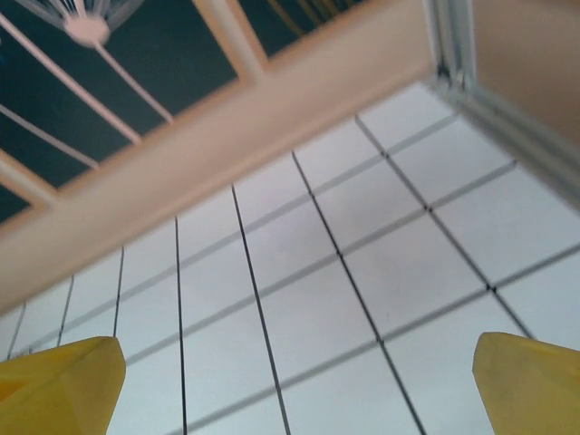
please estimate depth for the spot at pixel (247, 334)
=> Approx. 0.36 meters
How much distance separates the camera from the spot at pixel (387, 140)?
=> Approx. 0.44 meters
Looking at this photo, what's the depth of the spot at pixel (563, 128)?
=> Approx. 0.36 meters
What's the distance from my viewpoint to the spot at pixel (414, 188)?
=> Approx. 0.38 meters
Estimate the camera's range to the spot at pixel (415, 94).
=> Approx. 0.47 meters
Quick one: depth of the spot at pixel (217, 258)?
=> Approx. 0.45 meters
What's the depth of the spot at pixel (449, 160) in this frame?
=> Approx. 0.38 meters
